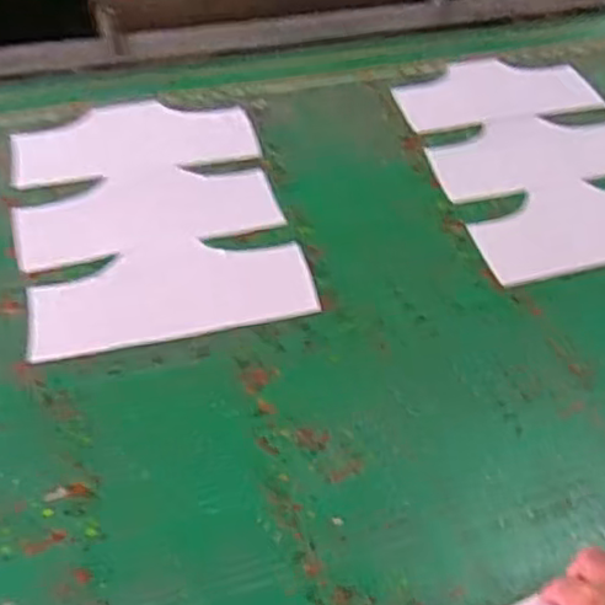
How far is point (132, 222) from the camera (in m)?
0.948
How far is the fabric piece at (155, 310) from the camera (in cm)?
86.7
